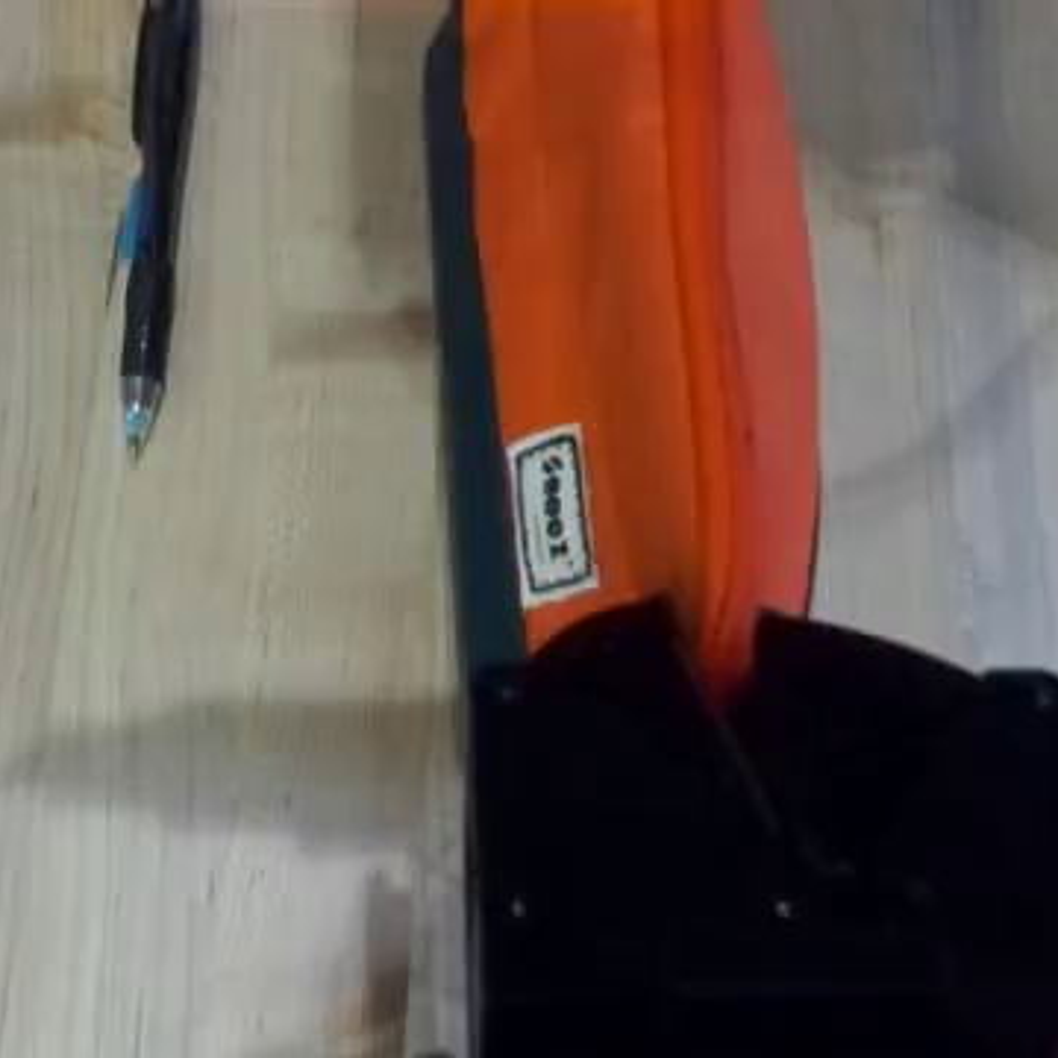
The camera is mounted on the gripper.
Find the real distance, not the image one, between the pen at column 177, row 48 and the small white tag at column 545, row 456. Report lengths in centimetres. -> 17.3
Of the small white tag at column 545, row 456 and the pen at column 177, row 48, which one is farther from the camera? -> pen
How much does the small white tag at column 545, row 456 measure along its longest side (centimetres)? -> 3.6
